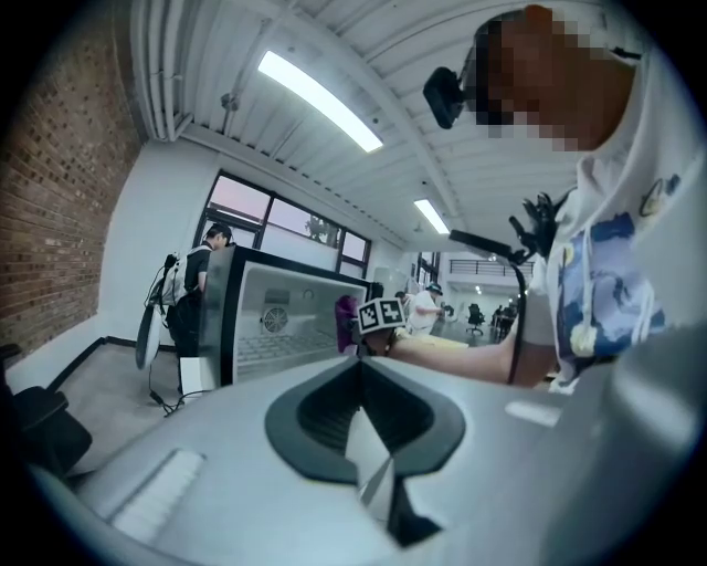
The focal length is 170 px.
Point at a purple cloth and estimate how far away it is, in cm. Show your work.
Position in the image: (345, 310)
Edge pixels: (345, 295), (345, 347)
Span in the image = 347 - 295 = 52 px
True span ≈ 14.4 cm
Depth = focal length · true span / span in the image = 170 · 14.4 / 52 = 47.1 cm
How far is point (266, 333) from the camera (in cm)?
42.6
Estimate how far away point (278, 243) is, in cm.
246.5
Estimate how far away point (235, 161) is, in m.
1.632
